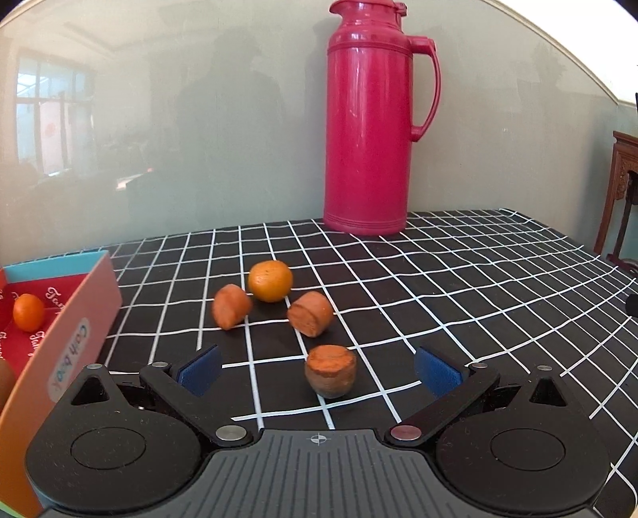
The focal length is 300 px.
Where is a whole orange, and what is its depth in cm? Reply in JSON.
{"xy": [270, 280], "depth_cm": 25.0}
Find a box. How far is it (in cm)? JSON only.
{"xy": [80, 319], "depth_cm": 16.4}
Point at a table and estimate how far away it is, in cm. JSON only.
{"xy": [479, 279], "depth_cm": 31.1}
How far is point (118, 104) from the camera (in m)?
0.341
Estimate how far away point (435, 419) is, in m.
0.065
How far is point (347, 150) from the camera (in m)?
0.391
